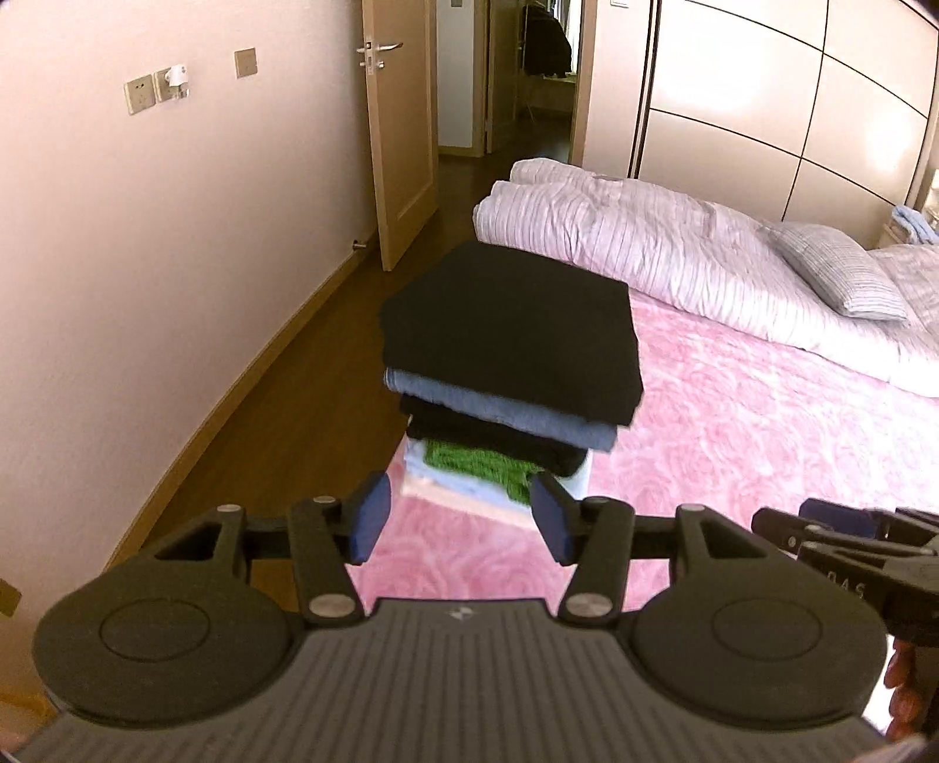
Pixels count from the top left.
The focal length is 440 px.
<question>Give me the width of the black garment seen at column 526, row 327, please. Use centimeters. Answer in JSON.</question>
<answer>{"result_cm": 26.7}</answer>
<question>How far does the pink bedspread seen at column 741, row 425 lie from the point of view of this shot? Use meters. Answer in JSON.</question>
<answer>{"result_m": 0.696}</answer>
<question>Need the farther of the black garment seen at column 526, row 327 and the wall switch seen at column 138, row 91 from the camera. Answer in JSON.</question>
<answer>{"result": "wall switch"}</answer>
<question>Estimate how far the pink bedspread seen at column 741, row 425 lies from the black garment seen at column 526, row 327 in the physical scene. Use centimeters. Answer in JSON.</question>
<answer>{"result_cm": 53.2}</answer>
